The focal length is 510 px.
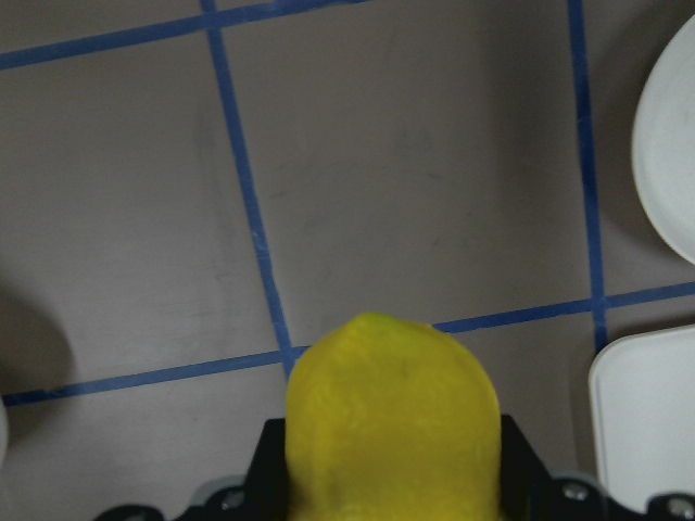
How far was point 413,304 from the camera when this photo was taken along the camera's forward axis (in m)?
0.38

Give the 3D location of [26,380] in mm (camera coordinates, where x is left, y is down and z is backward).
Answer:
(249, 92, -387)

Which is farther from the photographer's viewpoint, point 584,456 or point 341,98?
point 584,456

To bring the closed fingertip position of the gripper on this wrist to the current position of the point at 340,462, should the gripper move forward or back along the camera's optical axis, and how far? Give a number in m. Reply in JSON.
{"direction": "back", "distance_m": 0.041}

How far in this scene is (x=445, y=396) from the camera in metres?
0.12

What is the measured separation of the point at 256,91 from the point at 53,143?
0.15m

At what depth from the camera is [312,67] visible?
340mm

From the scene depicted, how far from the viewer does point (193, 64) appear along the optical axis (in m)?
0.34

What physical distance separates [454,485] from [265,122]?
285 mm

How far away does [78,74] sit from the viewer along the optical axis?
338 mm

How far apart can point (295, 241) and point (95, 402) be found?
203 millimetres

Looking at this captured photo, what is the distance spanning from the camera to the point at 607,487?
1.360 feet

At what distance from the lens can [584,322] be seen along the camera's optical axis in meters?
0.38

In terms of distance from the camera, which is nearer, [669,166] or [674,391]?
[669,166]

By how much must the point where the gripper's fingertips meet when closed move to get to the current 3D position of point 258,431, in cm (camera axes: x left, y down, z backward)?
(8.4, 7.8, -24.0)

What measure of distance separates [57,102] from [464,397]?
13.58 inches

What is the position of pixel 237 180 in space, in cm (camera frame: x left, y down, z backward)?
(7.9, -5.6, -35.6)

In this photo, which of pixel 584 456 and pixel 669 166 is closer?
pixel 669 166

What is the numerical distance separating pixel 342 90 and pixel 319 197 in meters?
0.07

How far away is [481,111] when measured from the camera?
0.35 meters

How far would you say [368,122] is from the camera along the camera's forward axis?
0.35 m

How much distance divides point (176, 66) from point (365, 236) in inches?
6.78

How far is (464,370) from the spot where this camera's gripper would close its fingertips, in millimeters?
45

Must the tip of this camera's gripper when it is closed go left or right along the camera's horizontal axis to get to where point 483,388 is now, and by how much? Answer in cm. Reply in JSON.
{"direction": "right", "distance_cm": 2.3}

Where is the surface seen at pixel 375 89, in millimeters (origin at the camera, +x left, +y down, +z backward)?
(-17, -116, -344)
